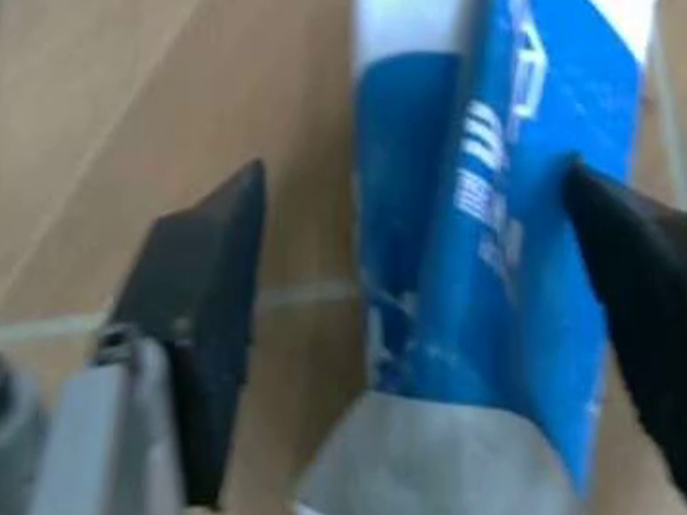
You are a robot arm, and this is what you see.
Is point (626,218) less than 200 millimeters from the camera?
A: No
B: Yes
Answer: B
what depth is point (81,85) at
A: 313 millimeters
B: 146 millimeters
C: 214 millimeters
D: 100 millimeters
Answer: C
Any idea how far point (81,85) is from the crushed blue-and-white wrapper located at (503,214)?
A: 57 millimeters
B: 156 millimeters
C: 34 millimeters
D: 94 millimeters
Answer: B
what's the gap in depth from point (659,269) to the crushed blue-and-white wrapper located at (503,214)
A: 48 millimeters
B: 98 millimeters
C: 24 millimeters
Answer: C
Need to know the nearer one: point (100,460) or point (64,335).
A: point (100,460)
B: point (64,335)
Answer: A
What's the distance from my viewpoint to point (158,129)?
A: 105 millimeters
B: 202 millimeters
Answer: B
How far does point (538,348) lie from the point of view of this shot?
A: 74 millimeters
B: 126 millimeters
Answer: B
